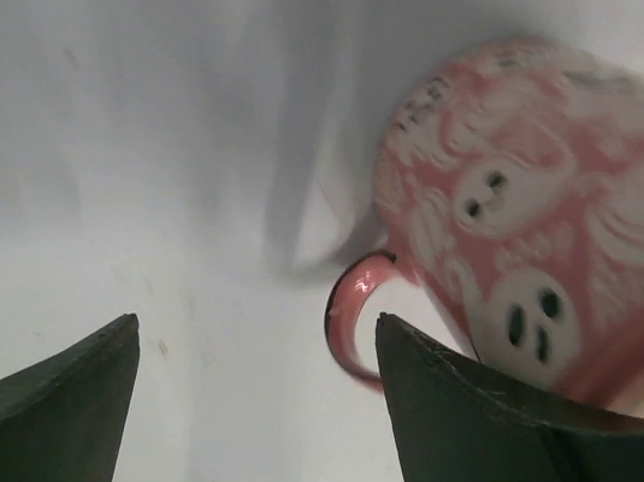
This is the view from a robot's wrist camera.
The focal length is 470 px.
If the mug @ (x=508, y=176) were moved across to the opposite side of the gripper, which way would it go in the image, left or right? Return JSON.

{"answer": "left"}

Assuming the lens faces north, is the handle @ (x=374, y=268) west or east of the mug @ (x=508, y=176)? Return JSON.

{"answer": "west"}

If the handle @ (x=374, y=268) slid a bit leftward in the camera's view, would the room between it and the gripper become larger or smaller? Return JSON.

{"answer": "smaller"}

